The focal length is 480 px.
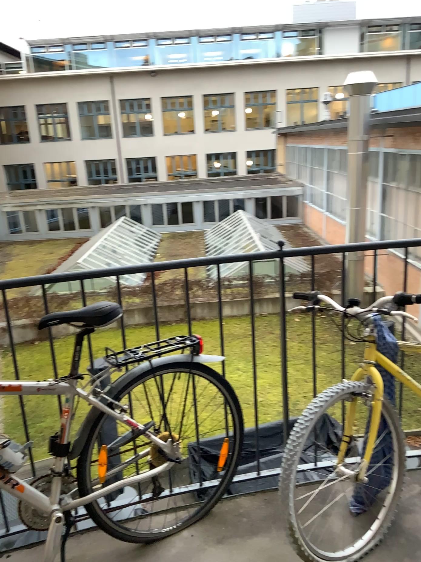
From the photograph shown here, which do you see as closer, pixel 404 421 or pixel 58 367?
pixel 58 367

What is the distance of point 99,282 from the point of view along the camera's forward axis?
5.82ft

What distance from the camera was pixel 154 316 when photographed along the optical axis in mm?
1829

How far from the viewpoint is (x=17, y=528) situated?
1660mm

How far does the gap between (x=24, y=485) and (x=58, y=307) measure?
1.95 ft

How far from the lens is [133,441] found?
71.6 inches

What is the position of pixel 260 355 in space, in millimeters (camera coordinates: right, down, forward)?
(208, 308, 1998)

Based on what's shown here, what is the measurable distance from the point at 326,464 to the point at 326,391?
1.53 feet

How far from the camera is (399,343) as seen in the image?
1835 millimetres

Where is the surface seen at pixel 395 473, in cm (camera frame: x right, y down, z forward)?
(71, 75, 188)

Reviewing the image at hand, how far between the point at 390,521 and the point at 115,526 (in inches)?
41.2

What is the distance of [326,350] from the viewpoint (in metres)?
2.05

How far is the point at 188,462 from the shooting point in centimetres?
193

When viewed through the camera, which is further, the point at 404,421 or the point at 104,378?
the point at 404,421

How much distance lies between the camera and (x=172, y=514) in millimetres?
1909

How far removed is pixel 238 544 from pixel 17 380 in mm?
989

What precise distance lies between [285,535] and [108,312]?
96 cm

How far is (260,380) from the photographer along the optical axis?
202cm

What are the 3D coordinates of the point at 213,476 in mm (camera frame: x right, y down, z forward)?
(11, 781, 1942)

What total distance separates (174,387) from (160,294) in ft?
1.23
